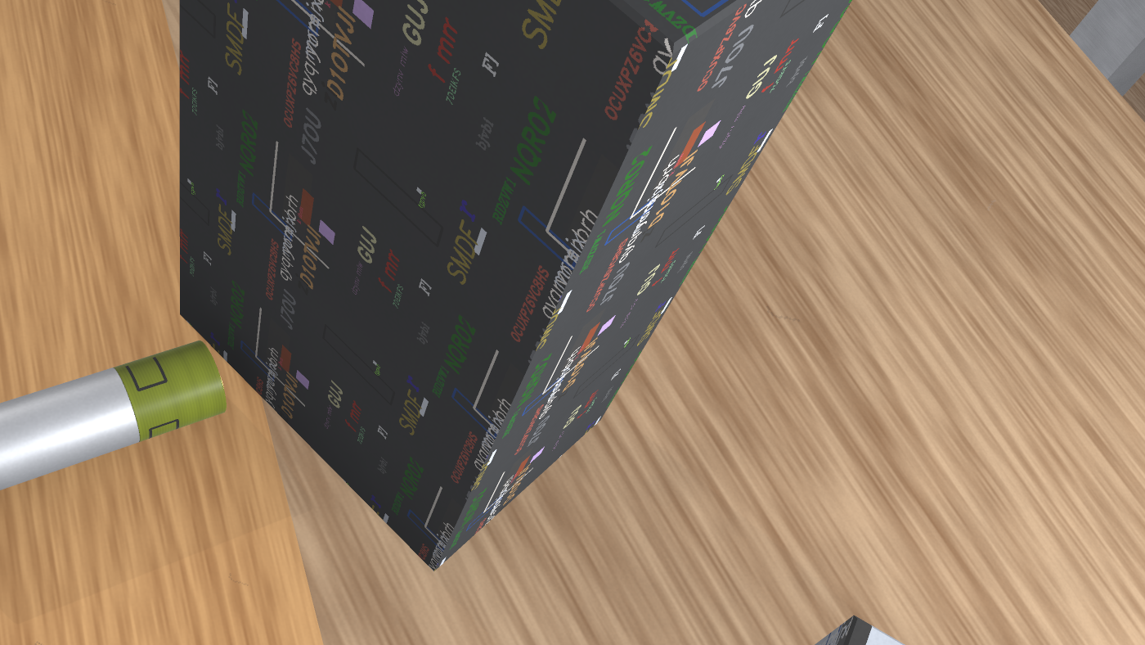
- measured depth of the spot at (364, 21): 0.190 m
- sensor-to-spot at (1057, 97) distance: 0.452 m
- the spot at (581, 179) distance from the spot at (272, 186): 0.088 m
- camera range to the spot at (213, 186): 0.258 m
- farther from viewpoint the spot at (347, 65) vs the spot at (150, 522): the spot at (150, 522)
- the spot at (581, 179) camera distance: 0.176 m
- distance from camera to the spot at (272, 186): 0.240 m
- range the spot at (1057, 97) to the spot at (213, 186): 0.322 m
